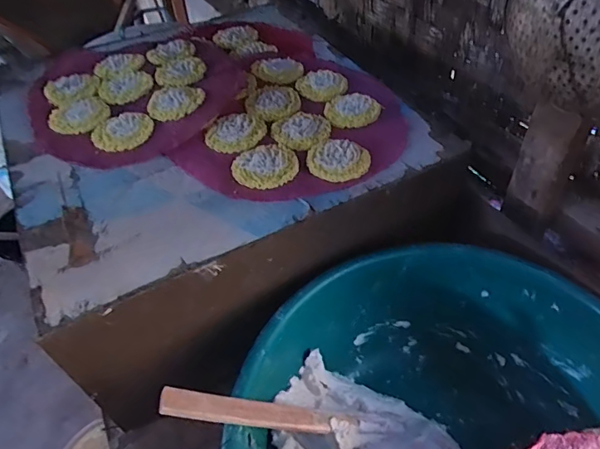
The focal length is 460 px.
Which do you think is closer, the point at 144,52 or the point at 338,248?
the point at 338,248

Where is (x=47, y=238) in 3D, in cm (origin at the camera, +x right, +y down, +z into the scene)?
(-27.0, 1.6, 51.9)

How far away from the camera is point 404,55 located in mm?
931

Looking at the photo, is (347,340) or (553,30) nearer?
(553,30)

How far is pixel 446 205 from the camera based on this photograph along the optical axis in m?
0.602

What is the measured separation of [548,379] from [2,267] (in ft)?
5.845

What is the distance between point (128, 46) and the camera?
818mm

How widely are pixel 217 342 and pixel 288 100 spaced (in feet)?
1.140

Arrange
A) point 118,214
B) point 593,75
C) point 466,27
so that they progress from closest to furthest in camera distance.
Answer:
point 593,75 < point 118,214 < point 466,27

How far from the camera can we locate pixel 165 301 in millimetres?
479

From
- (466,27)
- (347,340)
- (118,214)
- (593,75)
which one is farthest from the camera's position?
(466,27)

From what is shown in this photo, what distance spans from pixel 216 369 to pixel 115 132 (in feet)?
1.111

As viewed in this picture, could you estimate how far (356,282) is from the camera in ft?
1.883

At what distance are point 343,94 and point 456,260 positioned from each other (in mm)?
292

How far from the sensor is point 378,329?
2.078 feet

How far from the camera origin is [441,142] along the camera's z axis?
588 mm

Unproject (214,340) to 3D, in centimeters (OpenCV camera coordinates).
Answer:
(-10.1, 13.9, 56.1)

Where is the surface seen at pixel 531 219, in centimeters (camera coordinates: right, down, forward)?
(31.1, -0.7, 60.1)

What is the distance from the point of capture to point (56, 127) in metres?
0.658

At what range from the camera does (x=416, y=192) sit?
569mm

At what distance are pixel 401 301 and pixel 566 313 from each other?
7.88 inches

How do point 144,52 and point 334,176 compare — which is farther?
point 144,52

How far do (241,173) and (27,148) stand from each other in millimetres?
299
